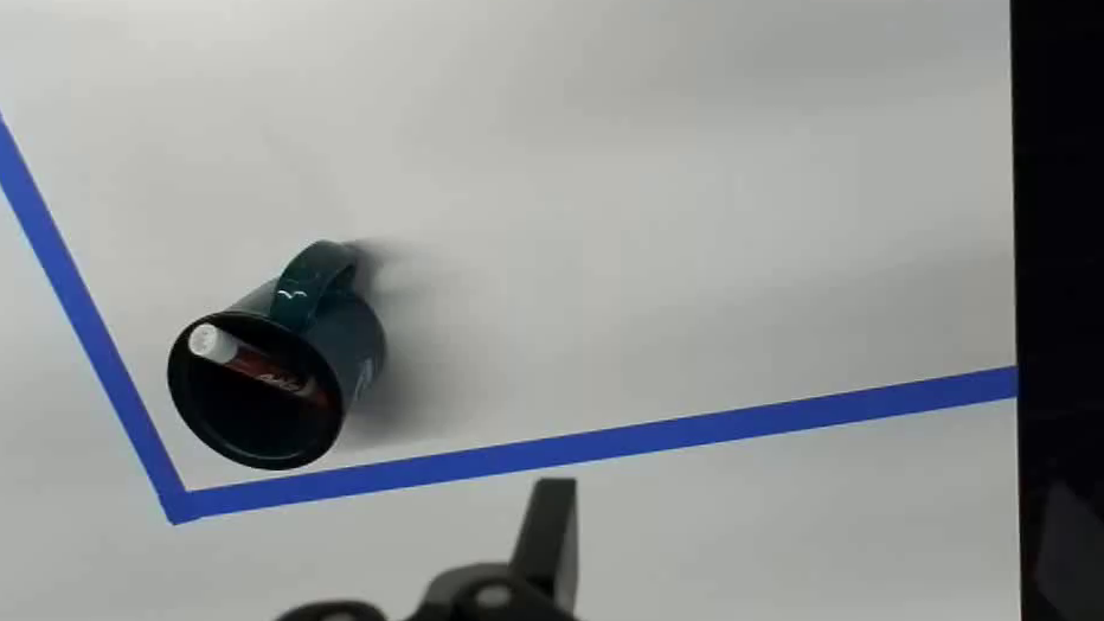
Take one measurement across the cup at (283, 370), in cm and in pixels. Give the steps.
Physical size ~ 12.9 cm
Edges: (193, 430), (373, 312)
Size in pixels = sqrt((373 - 193)**2 + (430 - 312)**2) = 215 px
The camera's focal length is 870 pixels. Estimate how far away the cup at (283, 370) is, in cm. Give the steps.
Depth = focal length * physical size / size in pixels = 870 * 12.9 / 215 = 52.2 cm
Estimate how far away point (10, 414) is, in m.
0.640
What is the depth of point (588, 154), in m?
0.527
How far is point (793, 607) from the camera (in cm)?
67.8
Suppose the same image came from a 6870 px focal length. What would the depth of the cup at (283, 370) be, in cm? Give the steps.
Depth = focal length * physical size / size in pixels = 6870 * 12.9 / 215 = 412.2 cm
